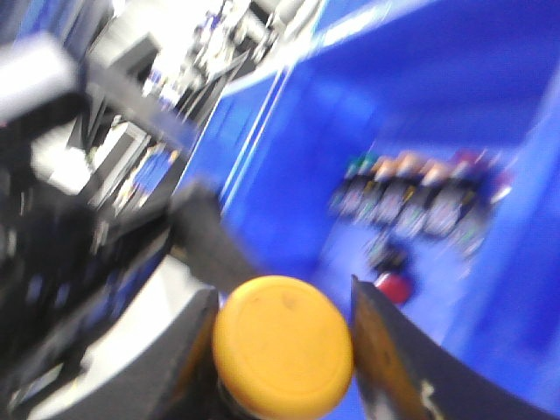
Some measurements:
Q1. Which sits closer to the camera, pixel x=84, y=366 or pixel x=295, y=109, in this frame?
A1. Pixel x=84, y=366

Q2. What's the distance to pixel x=268, y=203 from the camera position?
A2. 58.3 cm

Q3. Let me know the depth of pixel x=518, y=183.
A3. 18.5 cm

Q4. Along the viewing direction, how far away is pixel x=404, y=253?
A4. 45.1 cm

Q5. how far is pixel x=421, y=227 from pixel x=447, y=158 in real life
A5. 8.7 cm

Q6. In the actual world, pixel x=268, y=203 is how far from pixel x=295, y=109?
A6. 13.2 cm

Q7. Tell me the distance between the camera and pixel x=447, y=158.
A7. 45.2 cm

Q8. Range to pixel x=421, y=227?
A8. 41.8 cm

